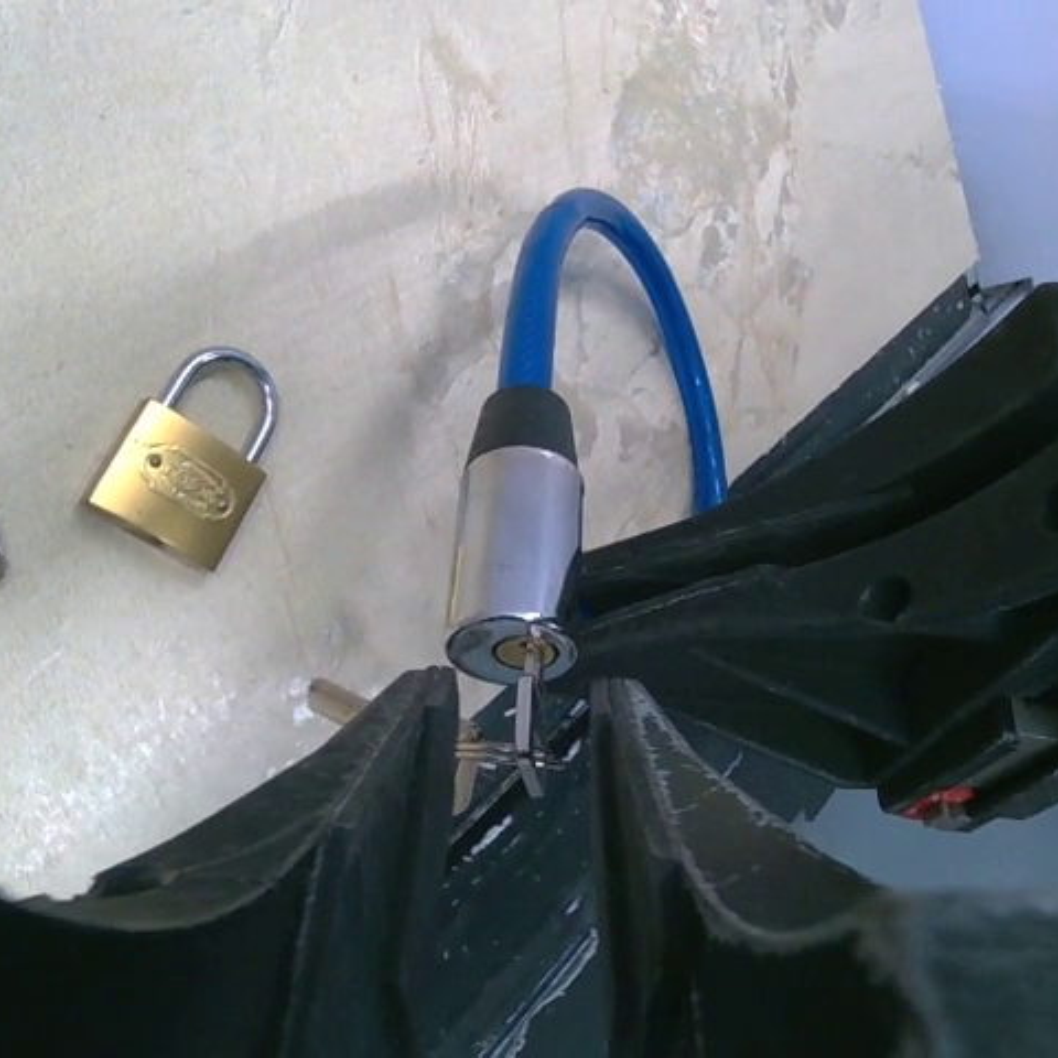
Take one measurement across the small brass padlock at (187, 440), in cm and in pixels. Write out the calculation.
Actual span ≈ 3.6 cm
Opposite edges: (137, 412), (262, 484)
Span in pixels = √((262 − 137)² + (484 − 412)²) = 144 px
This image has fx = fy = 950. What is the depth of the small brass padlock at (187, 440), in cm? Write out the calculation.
Distance from the camera = focal length × actual span ÷ span in pixels = 950 × 3.6 ÷ 144 = 23.8 cm
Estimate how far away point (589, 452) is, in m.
0.361
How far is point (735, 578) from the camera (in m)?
0.180
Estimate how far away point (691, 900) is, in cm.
6.6
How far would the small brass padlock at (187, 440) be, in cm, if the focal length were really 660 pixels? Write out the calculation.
Distance from the camera = focal length × actual span ÷ span in pixels = 660 × 3.6 ÷ 144 = 16.5 cm
